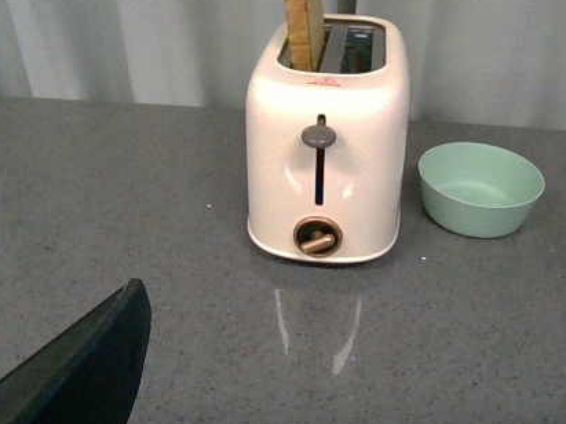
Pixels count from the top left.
Q1. If the camera rolled a full turn around its lens axis, which side of the image would the green bowl at pixel [482, 189] be on, right or left?
Options: right | left
A1. right

Q2. Which way, left or right, should the robot turn its wrist to bring the green bowl at pixel [482, 189] to the middle of the picture?
Options: right | left
A2. right

